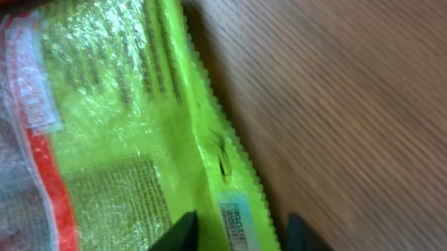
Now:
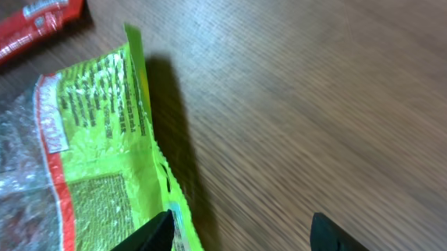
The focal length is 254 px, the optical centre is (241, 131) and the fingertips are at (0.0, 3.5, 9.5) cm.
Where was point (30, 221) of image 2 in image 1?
[4, 240]
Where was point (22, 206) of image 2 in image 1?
out of view
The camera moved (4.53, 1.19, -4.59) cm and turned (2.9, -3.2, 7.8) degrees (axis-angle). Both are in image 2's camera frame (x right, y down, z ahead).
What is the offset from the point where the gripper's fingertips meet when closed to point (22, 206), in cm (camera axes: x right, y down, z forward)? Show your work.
Same point in image 1: out of view, so can't triangulate
Depth ≈ 15.7 cm
Right of the camera ≈ -13.8 cm
Down from the camera ≈ 4.7 cm
From the fingertips = (right, down, depth) - fingertips = (-13.8, 4.7, 15.7) - (0.0, 3.5, 9.5) = (-13.8, 1.2, 6.2) cm
Between the fingers? no
